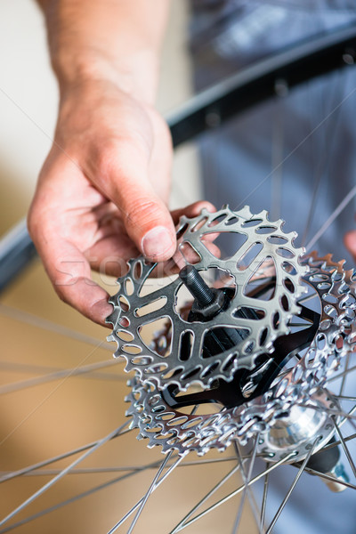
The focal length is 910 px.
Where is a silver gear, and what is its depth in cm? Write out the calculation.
Position in the image: (226, 319)
Edges: (126, 367), (295, 235)
Span in the image = sqrt((295 - 126)**2 + (367 - 235)**2) = 214 px
Real span ~ 11.2 cm
Depth = focal length * real span / span in the image = 910 * 11.2 / 214 = 47.6 cm
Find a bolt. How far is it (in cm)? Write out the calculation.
Position in the image: (197, 286)
Edges: (183, 267), (210, 303)
Span in the image = sqrt((210 - 183)**2 + (303 - 267)**2) = 45 px
Real span ~ 2.4 cm
Depth = focal length * real span / span in the image = 910 * 2.4 / 45 = 48.5 cm
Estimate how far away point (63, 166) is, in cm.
63.3
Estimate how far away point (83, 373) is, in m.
0.572
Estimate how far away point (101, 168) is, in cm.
58.9
